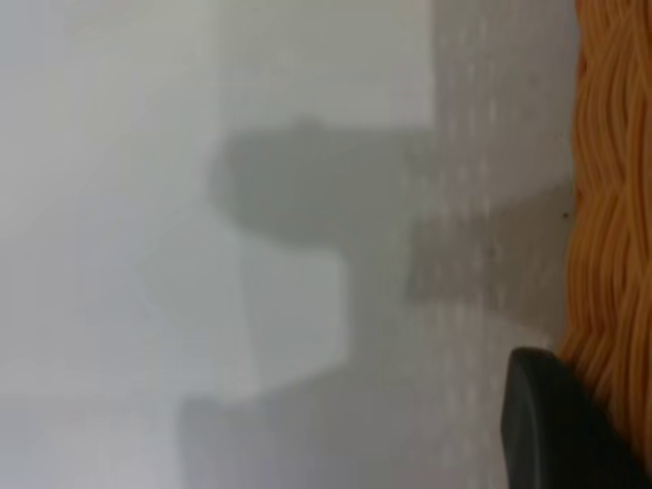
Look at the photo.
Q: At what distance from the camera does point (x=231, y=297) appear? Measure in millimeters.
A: 164
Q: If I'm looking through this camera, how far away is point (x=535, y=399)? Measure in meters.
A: 0.105
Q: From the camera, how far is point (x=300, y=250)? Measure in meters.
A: 0.162
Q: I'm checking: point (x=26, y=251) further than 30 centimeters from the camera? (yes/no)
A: no
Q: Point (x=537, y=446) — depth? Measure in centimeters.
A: 9.4
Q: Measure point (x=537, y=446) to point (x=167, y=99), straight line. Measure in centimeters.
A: 12.0
